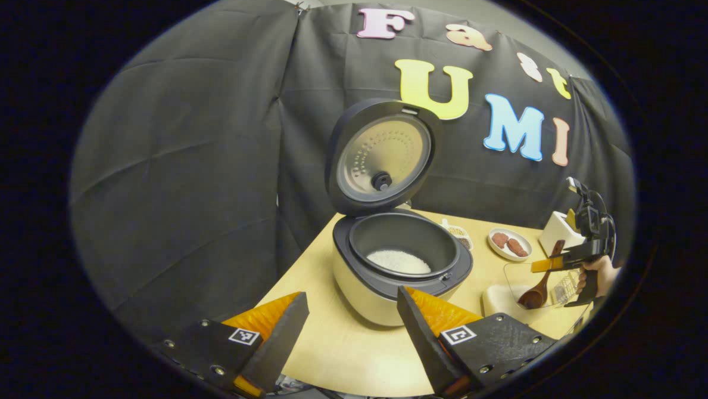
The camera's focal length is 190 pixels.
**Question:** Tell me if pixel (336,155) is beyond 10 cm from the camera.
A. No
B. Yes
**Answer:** B.

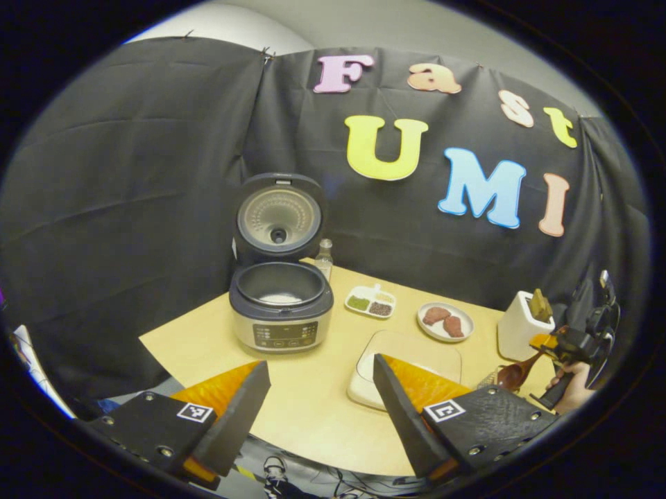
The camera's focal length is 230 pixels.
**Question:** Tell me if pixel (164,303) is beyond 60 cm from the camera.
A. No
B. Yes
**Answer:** B.

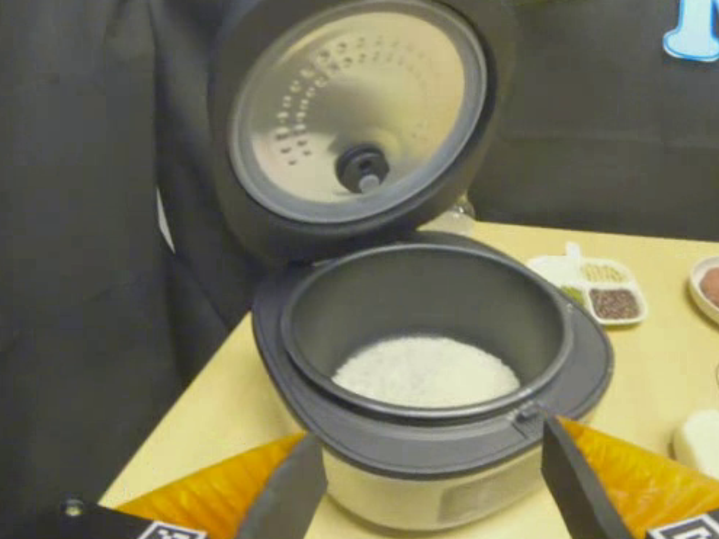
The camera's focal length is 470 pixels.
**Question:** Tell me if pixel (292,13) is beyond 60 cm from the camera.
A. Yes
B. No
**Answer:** B.

